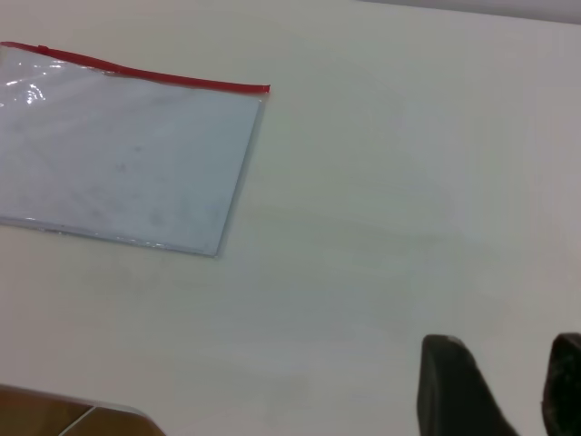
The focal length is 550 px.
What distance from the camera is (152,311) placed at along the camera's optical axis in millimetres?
510

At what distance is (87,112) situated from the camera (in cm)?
63.9

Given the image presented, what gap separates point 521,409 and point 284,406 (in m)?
0.20

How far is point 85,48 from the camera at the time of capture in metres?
0.70

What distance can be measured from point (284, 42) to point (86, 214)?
0.33 meters

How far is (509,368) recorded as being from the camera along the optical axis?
0.48 meters

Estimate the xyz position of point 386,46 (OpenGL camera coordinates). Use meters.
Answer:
(0.125, 0.219, -0.691)

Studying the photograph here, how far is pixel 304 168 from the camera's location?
59.3 centimetres

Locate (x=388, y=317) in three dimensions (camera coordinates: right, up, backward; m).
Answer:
(0.094, -0.086, -0.503)

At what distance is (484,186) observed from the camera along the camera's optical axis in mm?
576

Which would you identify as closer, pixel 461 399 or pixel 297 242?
pixel 461 399

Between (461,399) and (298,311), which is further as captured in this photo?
(298,311)

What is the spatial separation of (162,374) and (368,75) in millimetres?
414

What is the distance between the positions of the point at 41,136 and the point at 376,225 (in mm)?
382

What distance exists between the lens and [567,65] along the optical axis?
0.67m

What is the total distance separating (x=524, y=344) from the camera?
48.7 cm

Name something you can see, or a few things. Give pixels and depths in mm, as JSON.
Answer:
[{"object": "bag", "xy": [128, 173], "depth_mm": 591}]

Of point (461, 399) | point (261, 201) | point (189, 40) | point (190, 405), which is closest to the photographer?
point (461, 399)
